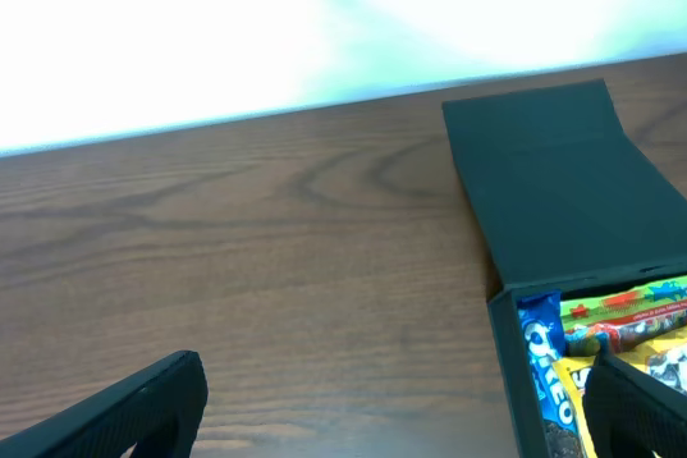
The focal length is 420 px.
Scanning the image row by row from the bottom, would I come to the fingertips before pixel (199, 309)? yes
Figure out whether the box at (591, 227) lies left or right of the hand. right
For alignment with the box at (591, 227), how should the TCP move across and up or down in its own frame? right by 184 mm; down by 95 mm
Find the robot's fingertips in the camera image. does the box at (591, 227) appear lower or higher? higher
